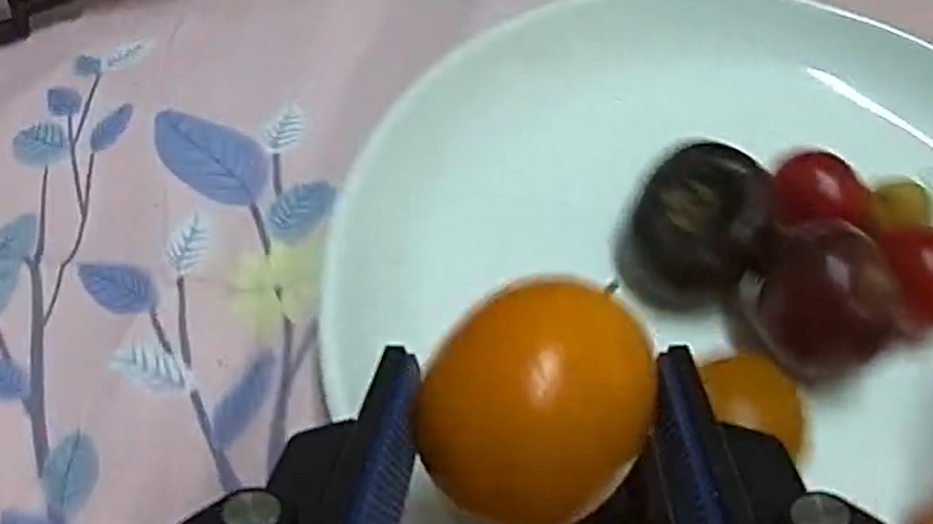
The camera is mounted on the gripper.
<question>Hey, how wide's the smooth orange fruit near (542,390)?</question>
<answer>0.032 m</answer>
<question>What is the true 3D distance from the white plate near (507,166) to the smooth orange fruit near (542,390)?</question>
<answer>0.132 m</answer>
<question>Tell me how far into the scene the white plate sits, measured from the camera.</question>
<answer>0.232 m</answer>
